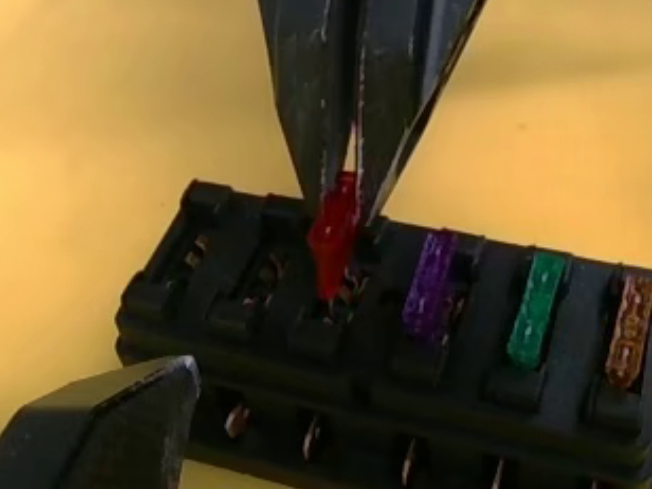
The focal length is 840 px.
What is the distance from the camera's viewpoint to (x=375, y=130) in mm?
138

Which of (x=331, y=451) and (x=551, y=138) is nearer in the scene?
(x=331, y=451)

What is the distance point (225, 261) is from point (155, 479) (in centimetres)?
7.4

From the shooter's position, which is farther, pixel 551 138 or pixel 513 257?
pixel 551 138

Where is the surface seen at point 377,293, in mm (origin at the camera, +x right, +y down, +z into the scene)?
(9, 9, 150)

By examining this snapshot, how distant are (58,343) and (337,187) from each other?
2.97 inches

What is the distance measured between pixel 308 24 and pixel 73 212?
3.93 inches

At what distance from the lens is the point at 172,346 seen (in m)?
0.153

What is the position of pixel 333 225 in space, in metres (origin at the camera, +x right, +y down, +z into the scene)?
(0.001, -0.003, 0.147)

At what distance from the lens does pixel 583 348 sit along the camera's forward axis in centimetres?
13.9

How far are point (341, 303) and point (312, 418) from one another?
0.071 ft

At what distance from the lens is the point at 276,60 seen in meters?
0.135

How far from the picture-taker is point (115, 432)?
3.07 inches

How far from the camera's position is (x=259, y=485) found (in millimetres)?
155

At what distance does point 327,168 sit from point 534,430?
0.055 metres

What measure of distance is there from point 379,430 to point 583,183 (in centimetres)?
8.7

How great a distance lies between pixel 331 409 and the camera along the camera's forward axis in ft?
0.476

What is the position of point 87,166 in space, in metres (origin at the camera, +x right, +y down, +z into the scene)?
(-0.059, -0.019, 0.216)

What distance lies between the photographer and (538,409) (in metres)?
0.132

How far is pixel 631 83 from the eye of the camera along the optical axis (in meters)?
0.220
